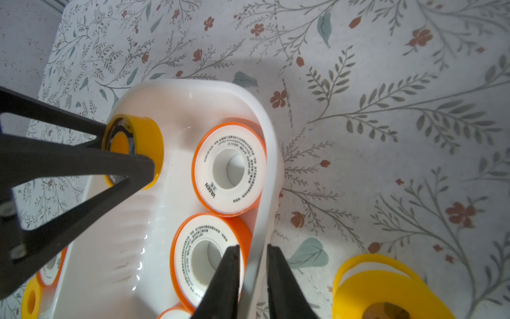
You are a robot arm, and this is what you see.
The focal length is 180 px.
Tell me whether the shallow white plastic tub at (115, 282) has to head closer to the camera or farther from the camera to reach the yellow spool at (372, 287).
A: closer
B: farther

A

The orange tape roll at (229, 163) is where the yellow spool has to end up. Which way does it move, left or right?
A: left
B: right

A

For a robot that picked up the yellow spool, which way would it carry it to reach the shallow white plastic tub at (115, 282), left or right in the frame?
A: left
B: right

A

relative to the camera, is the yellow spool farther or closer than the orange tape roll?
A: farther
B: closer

B

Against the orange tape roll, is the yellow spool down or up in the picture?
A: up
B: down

B

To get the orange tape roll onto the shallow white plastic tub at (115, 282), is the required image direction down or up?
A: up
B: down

B

